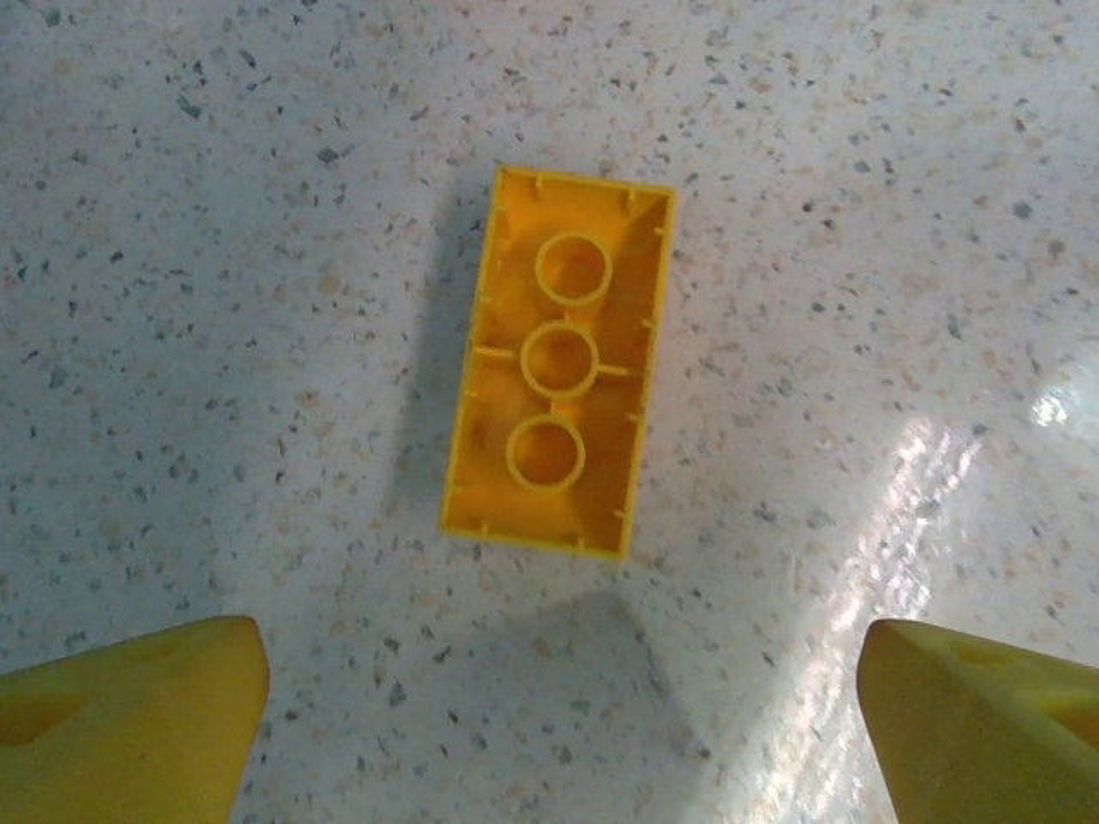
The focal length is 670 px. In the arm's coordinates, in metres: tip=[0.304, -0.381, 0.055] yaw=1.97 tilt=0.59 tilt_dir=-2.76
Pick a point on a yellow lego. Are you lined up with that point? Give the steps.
Yellow lego: pixel (546, 445)
Where the gripper would land: (558, 608)
Error right in the image ≈ -0.002 m
Error up in the image ≈ 0.031 m
Image right, in the arm's axes = (cos(yaw), sin(yaw)) = (cos(1.97), sin(1.97)) = (-0.389, 0.921)
Image up, in the arm's axes = (-sin(yaw), cos(yaw)) = (-0.921, -0.389)
Move = error right × image right + error up × image up = -0.002 × (-0.389, 0.921) + 0.031 × (-0.921, -0.389) = (-0.028, -0.014) m
Goal = tip + move = (0.304, -0.381) + (-0.028, -0.014) = (0.276, -0.395) m
Length of the move = √((-0.028)² + (-0.014)²) = 0.031 m
Lined up (within 0.02 m)? 0.031 ≥ 0.02, so no
